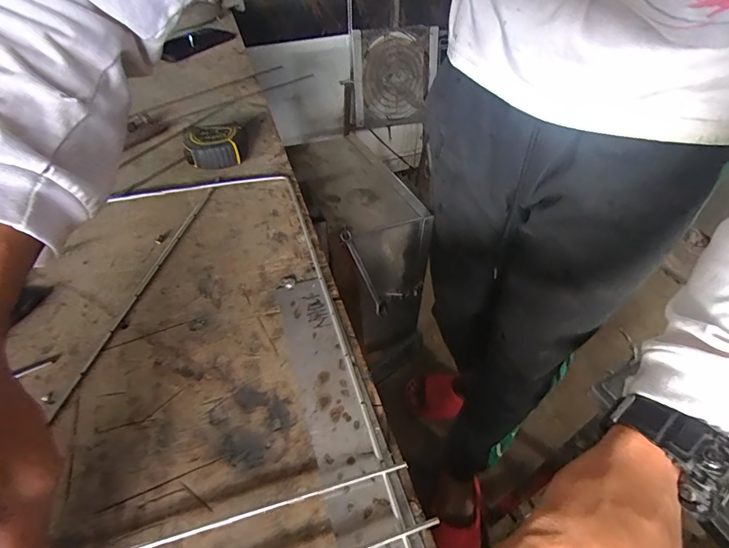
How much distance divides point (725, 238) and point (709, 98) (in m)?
0.194

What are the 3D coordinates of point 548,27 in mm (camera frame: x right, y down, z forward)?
(175, -234, 379)

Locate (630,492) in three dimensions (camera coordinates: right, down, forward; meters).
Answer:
(0.134, 0.110, 0.202)

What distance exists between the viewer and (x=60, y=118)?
226mm

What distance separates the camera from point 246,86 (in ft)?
2.249

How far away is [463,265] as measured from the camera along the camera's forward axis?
0.644 metres

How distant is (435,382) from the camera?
107.6 cm

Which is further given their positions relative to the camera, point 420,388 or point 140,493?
point 420,388

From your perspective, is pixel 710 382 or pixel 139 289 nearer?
pixel 710 382

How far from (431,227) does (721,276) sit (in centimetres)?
40.5

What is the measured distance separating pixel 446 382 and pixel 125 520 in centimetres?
91.9

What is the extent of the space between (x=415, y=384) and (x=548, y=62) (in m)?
0.853

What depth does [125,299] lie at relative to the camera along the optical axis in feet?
1.145

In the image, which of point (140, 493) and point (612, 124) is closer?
point (140, 493)

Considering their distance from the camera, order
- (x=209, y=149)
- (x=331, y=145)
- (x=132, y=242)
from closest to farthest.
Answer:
(x=132, y=242) → (x=209, y=149) → (x=331, y=145)

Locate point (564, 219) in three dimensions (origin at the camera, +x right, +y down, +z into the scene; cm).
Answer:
(22.4, -6.1, 44.8)

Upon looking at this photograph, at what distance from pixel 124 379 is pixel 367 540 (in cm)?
20.7

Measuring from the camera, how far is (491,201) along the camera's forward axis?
525 mm

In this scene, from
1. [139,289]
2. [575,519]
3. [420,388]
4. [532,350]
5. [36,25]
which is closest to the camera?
[575,519]

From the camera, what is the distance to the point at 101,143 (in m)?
0.259

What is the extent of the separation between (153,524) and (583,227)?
0.456 metres

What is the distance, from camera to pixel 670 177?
1.287 feet

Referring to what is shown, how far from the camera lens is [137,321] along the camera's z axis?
1.095ft
